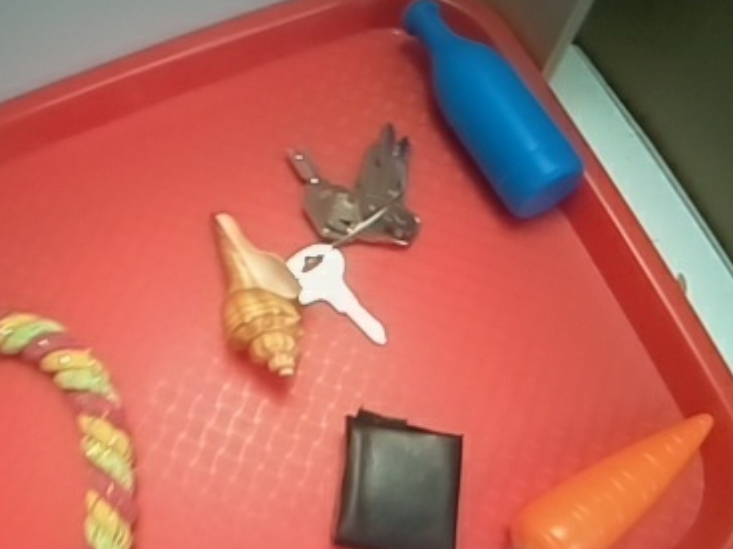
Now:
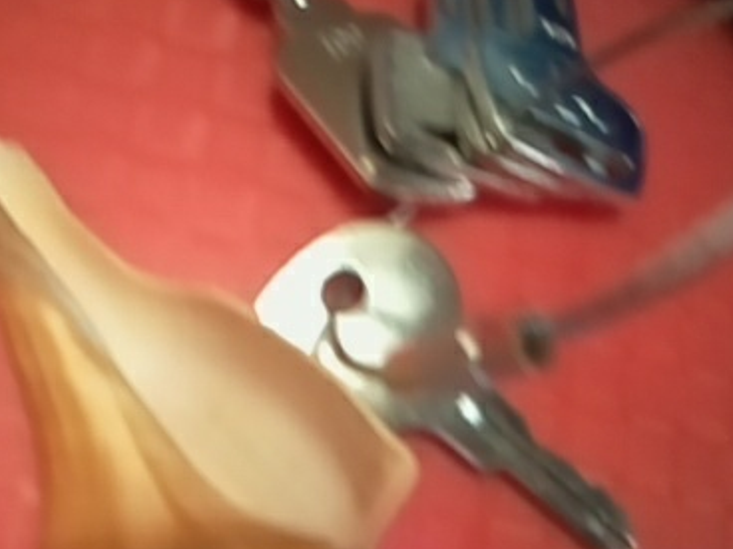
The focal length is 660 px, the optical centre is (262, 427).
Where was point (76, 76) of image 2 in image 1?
[247, 198]
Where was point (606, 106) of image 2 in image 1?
[405, 216]
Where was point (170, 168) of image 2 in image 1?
[269, 225]
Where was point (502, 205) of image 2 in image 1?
[364, 243]
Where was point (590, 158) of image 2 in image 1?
[396, 231]
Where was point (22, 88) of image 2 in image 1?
[232, 200]
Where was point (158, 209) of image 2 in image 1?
[264, 236]
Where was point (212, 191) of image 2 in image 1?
[280, 233]
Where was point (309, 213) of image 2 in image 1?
[306, 241]
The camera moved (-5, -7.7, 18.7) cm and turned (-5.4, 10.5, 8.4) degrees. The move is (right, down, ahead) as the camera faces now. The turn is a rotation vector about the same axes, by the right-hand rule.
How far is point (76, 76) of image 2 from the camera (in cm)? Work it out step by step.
Match in image 1: (247, 198)
Lens distortion: too large to triangulate
Depth ~ 7.9 cm
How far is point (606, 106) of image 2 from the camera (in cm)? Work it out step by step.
Match in image 1: (405, 216)
Lens distortion: too large to triangulate
Depth ~ 8.2 cm
